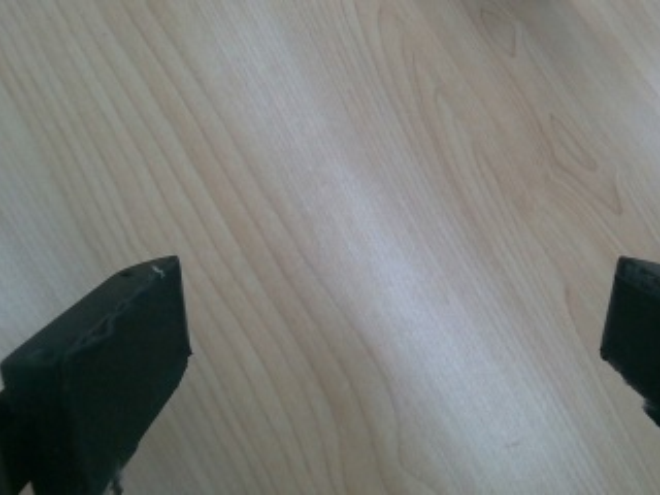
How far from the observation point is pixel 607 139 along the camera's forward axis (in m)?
0.228

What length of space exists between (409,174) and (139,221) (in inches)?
4.93

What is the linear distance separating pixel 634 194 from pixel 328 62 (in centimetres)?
17.1

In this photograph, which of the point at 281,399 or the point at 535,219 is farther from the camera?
the point at 535,219

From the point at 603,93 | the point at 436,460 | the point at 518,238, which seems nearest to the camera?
the point at 436,460

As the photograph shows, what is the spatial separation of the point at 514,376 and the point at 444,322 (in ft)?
0.132

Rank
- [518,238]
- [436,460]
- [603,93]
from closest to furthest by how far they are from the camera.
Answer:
[436,460] → [518,238] → [603,93]

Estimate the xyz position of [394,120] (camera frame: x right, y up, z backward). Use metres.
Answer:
(0.032, 0.063, -0.220)

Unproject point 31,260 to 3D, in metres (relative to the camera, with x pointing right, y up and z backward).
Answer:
(-0.125, -0.006, -0.195)

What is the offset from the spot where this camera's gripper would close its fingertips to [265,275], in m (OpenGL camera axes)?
(-0.043, -0.006, -0.089)

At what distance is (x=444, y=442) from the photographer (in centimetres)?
19.2

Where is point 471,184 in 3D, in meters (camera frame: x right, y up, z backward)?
(0.070, 0.031, -0.217)

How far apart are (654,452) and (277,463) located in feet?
0.565

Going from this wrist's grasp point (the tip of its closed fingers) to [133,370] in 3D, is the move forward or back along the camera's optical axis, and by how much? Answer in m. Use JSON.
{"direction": "back", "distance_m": 0.038}

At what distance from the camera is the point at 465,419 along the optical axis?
195mm

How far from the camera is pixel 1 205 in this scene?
0.199m

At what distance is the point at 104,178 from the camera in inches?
8.03

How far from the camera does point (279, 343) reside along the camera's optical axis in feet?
0.641

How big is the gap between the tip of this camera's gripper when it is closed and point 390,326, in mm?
94

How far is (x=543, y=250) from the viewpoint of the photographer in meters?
0.213

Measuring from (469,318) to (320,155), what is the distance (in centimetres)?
10.3

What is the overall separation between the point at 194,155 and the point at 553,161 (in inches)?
6.96

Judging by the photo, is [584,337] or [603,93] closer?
[584,337]

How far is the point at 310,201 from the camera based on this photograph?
0.209 m

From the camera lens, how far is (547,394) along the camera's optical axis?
19.9cm

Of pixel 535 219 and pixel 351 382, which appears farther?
pixel 535 219

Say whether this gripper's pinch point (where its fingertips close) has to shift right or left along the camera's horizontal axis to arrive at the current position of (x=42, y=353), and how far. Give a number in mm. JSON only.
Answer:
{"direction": "left", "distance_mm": 53}
